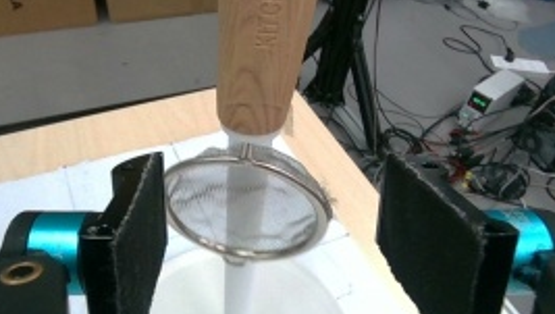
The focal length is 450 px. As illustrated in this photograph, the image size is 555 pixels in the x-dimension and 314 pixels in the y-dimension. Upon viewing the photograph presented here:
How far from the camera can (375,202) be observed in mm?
533

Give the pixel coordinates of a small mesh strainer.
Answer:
(244,202)

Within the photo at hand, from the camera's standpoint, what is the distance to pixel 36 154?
20.52 inches

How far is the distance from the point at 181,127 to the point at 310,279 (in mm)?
266

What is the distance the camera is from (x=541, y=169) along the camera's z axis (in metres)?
1.565

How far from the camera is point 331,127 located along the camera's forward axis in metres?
1.570

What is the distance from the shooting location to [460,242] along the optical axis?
7.6cm

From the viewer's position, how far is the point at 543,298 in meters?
0.068

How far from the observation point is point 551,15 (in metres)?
2.370

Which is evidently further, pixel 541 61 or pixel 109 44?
pixel 541 61

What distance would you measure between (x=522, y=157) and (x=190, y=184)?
1.624 m

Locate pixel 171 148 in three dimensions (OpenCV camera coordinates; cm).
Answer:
(-12.8, -1.0, 53.6)

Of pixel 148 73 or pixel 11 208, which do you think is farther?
pixel 148 73

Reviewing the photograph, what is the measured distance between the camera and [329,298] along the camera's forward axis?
41.4cm

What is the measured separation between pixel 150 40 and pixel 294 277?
1.591 m

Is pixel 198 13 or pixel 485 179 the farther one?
pixel 198 13

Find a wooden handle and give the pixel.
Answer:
[269, 23]

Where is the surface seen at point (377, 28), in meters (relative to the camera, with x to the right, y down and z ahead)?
(0.432, -0.568, 2.071)

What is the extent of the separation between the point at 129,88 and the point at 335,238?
130.4cm
